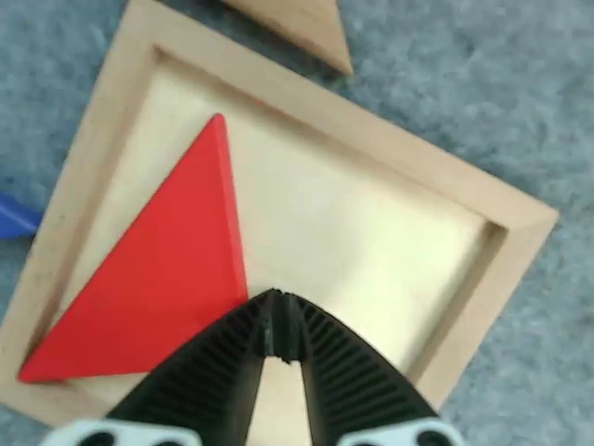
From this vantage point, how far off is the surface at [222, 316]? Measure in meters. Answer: around 0.103 meters
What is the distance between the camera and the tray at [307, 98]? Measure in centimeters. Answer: around 10.5 centimeters
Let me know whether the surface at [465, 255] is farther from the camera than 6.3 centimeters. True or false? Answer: true
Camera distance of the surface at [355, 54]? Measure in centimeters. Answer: around 11.0 centimeters
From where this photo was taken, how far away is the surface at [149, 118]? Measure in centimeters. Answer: around 11.3 centimeters
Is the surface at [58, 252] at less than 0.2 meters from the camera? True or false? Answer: true
